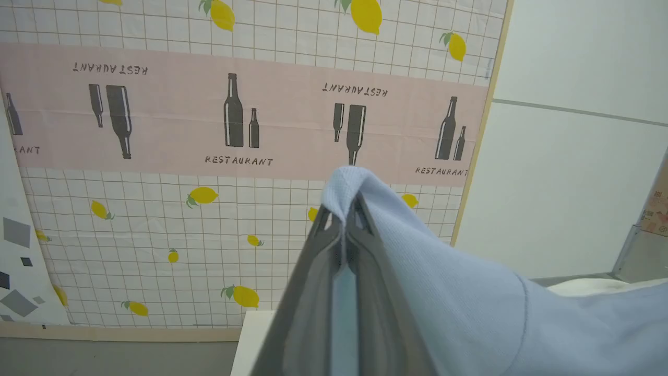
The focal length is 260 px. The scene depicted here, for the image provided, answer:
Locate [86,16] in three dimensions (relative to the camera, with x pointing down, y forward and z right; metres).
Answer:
(-0.343, 0.514, -0.518)

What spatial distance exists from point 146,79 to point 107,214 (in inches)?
14.54

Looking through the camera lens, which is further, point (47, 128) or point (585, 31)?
point (585, 31)

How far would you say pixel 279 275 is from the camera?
77.5 cm

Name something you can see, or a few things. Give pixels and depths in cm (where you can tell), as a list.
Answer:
- lemon-and-bottle patterned screen (208,156): 63.9 cm
- garment (470,313)

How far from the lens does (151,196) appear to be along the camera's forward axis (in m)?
0.65

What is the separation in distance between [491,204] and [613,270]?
0.89 metres

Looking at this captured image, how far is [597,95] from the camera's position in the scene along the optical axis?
0.92 metres

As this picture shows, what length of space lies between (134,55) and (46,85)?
0.712ft

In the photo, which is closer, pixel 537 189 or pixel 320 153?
pixel 320 153

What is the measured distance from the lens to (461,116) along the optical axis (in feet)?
2.26

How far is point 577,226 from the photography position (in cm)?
110.3

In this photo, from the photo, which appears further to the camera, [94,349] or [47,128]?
[94,349]

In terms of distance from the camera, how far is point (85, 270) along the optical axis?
697mm

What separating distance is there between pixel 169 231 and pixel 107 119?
310 mm

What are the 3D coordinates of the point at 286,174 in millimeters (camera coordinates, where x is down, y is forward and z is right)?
(-13, 679, -119)

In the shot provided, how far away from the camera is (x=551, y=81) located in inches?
34.61

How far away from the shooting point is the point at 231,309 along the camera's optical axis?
0.79 meters
